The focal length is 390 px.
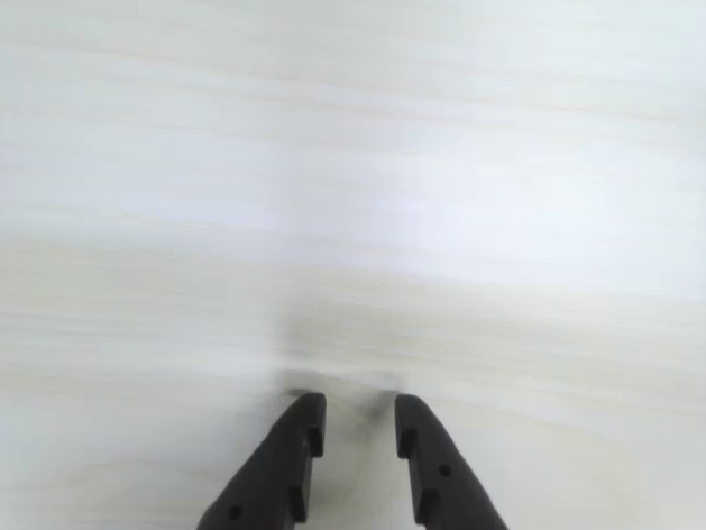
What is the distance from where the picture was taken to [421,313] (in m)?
0.12

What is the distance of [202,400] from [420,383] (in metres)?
0.07

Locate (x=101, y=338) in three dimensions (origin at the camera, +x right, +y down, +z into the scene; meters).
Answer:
(-0.077, 0.023, 0.113)

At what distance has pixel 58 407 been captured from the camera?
11.2 cm

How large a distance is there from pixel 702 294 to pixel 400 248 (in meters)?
0.10

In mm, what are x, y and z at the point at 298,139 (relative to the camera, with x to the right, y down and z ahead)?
(-17, -38, 121)

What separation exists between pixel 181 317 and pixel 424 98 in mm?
100

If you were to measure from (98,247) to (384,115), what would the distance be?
9.6 cm

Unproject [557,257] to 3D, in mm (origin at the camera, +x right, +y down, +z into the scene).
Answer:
(63, -2, 127)

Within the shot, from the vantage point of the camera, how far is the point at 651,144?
0.13 meters

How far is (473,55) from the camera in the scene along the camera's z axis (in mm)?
127

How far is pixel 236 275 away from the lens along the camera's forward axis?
0.12 meters

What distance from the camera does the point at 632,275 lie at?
0.423 ft

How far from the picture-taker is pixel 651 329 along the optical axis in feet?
0.42

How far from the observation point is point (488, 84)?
12.7 centimetres

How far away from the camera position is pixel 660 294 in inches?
5.10

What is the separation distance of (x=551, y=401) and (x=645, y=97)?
10.0cm

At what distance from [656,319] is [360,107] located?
0.11m
